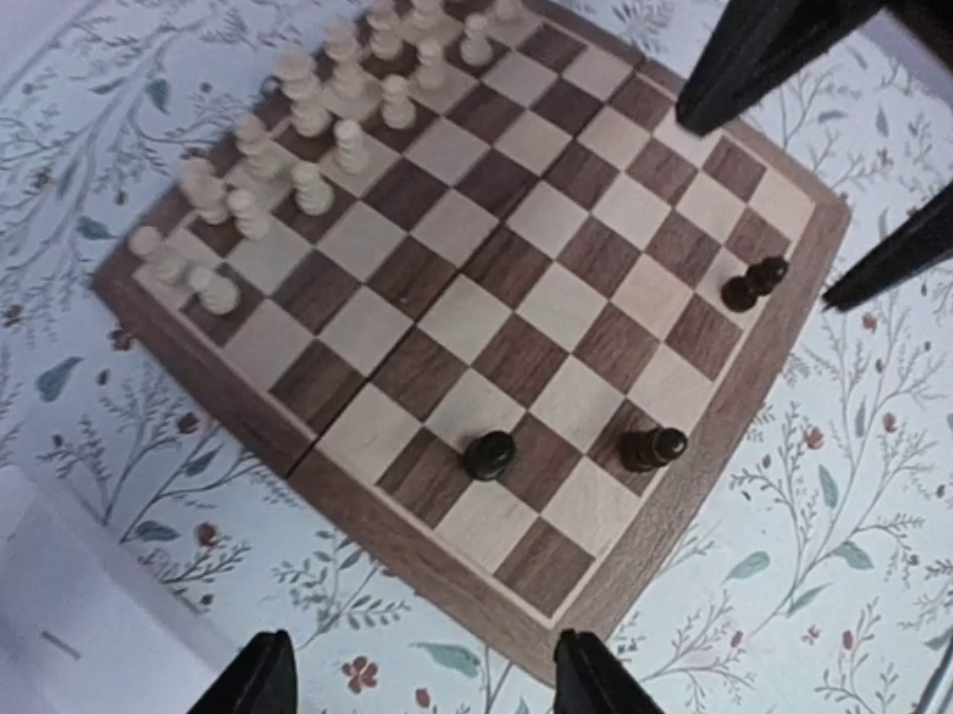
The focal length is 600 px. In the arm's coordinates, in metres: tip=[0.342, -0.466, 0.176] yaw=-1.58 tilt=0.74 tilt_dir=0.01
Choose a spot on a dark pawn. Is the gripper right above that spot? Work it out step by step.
Dark pawn: at (766, 274)
Spot straight below the gripper: (431, 591)
Offset right in the picture ≈ 0.137 m
Offset up in the picture ≈ 0.117 m
Picture right, in the arm's axes = (cos(yaw), sin(yaw)) = (cos(-1.58), sin(-1.58)) = (-0.009, -1.000)
Picture up, in the arm's axes = (-sin(yaw), cos(yaw)) = (1.000, -0.009)
Move = offset right · picture right + offset up · picture up = 0.137 · (-0.009, -1.000) + 0.117 · (1.000, -0.009) = (0.116, -0.138) m
Goal = tip + move = (0.342, -0.466) + (0.116, -0.138) = (0.458, -0.604) m
Distance to move = √(0.116² + (-0.138)²) = 0.180 m
Lined up (within 0.02 m)? 0.180 ≥ 0.02, so no
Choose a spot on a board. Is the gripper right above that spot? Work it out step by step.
Board: at (527, 257)
Spot straight below the gripper: (431, 591)
Offset right in the picture ≈ 0.042 m
Offset up in the picture ≈ 0.139 m
Picture right, in the arm's axes = (cos(yaw), sin(yaw)) = (cos(-1.58), sin(-1.58)) = (-0.009, -1.000)
Picture up, in the arm's axes = (-sin(yaw), cos(yaw)) = (1.000, -0.009)
Move = offset right · picture right + offset up · picture up = 0.042 · (-0.009, -1.000) + 0.139 · (1.000, -0.009) = (0.139, -0.043) m
Goal = tip + move = (0.342, -0.466) + (0.139, -0.043) = (0.481, -0.509) m
Distance to move = √(0.139² + (-0.043)²) = 0.145 m
Lined up (within 0.02 m)? 0.145 ≥ 0.02, so no
